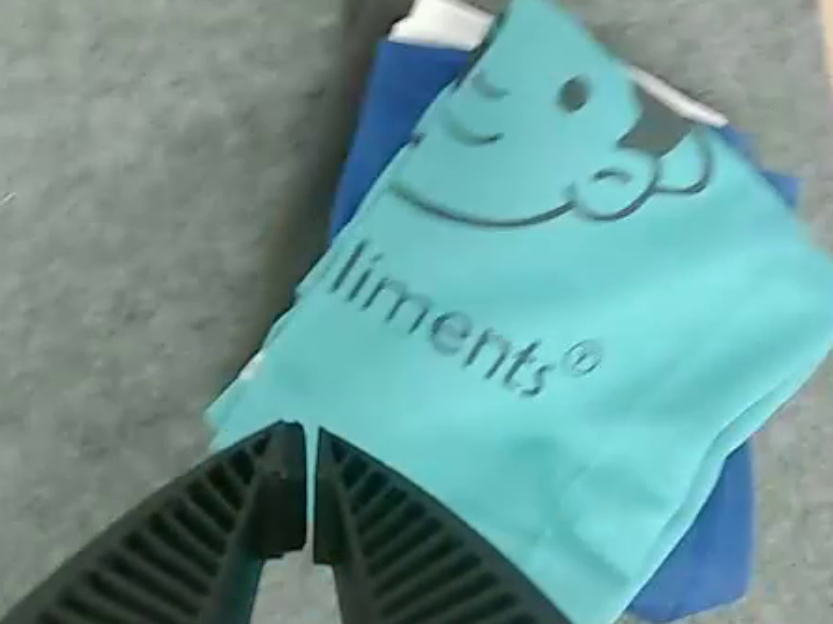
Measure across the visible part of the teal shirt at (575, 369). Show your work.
True span ≈ 13.3 cm
Edge pixels: (364, 205), (714, 477)
Span in pixels = √((714 − 364)² + (477 − 205)²) = 443 px
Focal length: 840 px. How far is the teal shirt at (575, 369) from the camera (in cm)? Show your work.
Depth = focal length × true span / span in pixels = 840 × 13.3 / 443 = 25.2 cm
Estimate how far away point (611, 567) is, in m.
0.25
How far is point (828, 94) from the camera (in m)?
0.36
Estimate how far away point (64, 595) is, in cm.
9.2
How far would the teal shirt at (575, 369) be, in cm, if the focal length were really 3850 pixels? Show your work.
Depth = focal length × true span / span in pixels = 3850 × 13.3 / 443 = 115.6 cm
